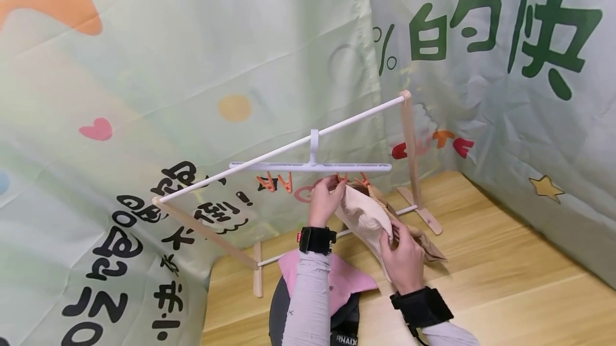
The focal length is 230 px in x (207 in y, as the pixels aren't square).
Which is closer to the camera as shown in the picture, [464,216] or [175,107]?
[175,107]

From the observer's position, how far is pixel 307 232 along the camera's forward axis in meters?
0.444

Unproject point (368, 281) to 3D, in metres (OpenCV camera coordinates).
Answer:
(0.170, 0.319, 0.593)

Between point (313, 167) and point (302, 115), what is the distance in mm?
134

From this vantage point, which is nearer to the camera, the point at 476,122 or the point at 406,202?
the point at 476,122

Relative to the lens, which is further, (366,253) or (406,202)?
(406,202)

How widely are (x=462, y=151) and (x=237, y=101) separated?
641 millimetres

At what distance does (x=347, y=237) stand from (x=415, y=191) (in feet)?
0.896

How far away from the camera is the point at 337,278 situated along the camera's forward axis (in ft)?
2.004

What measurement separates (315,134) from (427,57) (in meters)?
0.309

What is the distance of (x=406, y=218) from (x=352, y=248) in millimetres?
201

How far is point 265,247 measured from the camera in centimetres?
87.2

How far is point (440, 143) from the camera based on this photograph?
699 millimetres

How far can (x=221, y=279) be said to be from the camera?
821mm

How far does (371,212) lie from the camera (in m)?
0.471

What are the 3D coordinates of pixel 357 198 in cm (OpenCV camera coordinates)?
(11.9, 6.4, 50.2)

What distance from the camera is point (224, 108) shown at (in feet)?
1.518

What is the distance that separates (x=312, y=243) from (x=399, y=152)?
45.0 centimetres

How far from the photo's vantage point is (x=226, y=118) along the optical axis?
1.579 ft

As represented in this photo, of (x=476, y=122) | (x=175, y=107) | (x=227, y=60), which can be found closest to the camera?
(x=227, y=60)

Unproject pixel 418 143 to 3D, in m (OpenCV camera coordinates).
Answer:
(0.349, -0.100, 0.686)

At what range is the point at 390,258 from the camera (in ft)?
1.404

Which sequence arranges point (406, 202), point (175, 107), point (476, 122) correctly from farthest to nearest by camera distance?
point (406, 202), point (476, 122), point (175, 107)
